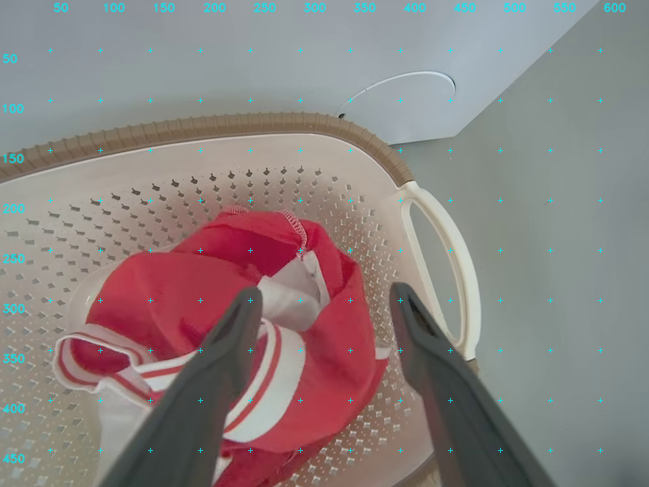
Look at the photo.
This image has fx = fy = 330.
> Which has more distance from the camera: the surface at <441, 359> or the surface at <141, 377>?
The surface at <141, 377>
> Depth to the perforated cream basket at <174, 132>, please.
177 mm
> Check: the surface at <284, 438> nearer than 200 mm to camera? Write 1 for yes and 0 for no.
1
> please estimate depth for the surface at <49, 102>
160 mm
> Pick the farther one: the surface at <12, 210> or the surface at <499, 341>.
The surface at <499, 341>
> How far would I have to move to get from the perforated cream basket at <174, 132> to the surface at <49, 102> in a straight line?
59 mm
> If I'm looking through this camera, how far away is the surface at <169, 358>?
168 mm
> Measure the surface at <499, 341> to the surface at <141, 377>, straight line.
308 mm
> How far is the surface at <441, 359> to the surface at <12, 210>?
215 mm
